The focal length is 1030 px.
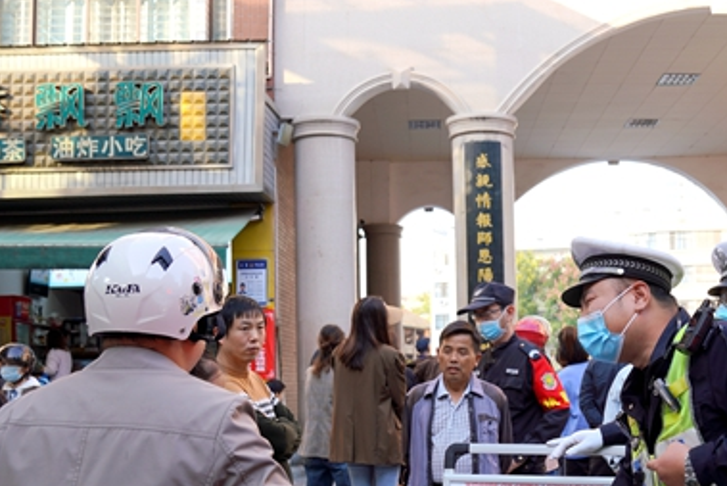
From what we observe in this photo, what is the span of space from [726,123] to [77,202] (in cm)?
1251

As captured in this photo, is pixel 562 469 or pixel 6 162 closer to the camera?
pixel 562 469

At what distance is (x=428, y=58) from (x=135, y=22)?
4.35 meters

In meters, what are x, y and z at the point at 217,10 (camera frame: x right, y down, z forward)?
(-2.03, -3.31, 15.55)

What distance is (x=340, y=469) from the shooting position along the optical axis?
7957 millimetres

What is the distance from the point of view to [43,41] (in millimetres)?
15921

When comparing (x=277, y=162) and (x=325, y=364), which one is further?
(x=277, y=162)

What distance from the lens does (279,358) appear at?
14394 mm

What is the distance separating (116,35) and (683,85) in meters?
9.38

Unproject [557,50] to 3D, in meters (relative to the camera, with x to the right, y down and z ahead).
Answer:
(2.73, -2.69, 14.45)

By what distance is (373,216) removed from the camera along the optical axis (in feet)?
73.6

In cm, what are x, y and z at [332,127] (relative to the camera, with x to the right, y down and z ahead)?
(-39, -159, 1471)

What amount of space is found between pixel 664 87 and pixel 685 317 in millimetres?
15839

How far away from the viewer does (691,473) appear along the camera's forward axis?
2596mm

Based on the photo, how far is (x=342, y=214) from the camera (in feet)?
47.8

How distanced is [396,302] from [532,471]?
1576 centimetres

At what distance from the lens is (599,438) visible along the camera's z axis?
3600 mm

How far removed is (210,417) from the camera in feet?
6.67

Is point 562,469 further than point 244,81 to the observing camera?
No

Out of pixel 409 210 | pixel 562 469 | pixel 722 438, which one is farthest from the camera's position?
pixel 409 210

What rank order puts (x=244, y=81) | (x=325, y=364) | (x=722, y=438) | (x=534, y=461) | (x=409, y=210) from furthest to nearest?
(x=409, y=210) → (x=244, y=81) → (x=325, y=364) → (x=534, y=461) → (x=722, y=438)

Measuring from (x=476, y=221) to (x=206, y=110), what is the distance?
3.83m

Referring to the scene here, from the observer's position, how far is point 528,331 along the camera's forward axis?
25.7ft
